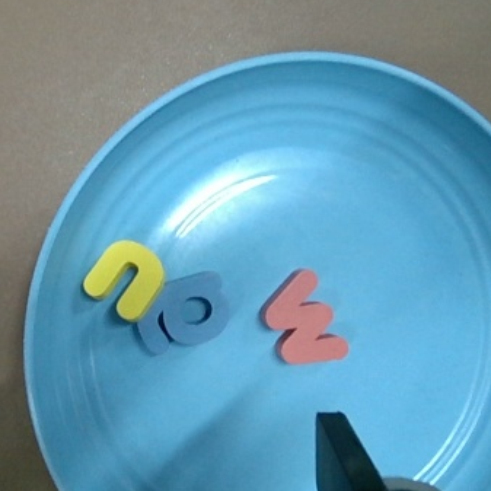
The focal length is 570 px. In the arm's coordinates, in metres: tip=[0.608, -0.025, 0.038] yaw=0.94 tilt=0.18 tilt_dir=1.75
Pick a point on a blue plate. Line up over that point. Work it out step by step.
Blue plate: pixel (338, 166)
Spot straight below the gripper: (143, 385)
Gap right in the image ≈ 0.074 m
Gap up in the image ≈ 0.078 m
Image right, in the arm's axes = (cos(yaw), sin(yaw)) = (cos(0.94), sin(0.94)) = (0.590, 0.808)
Image up, in the arm's axes = (-sin(yaw), cos(yaw)) = (-0.808, 0.590)
Move = gap right × image right + gap up × image up = 0.074 × (0.590, 0.808) + 0.078 × (-0.808, 0.590) = (-0.019, 0.106) m
Target = tip + move = (0.608, -0.025) + (-0.019, 0.106) = (0.589, 0.081) m
Length of the move = √((-0.019)² + 0.106²) = 0.108 m
Lined up to begin with (within 0.02 m)? 0.108 ≥ 0.02, so no
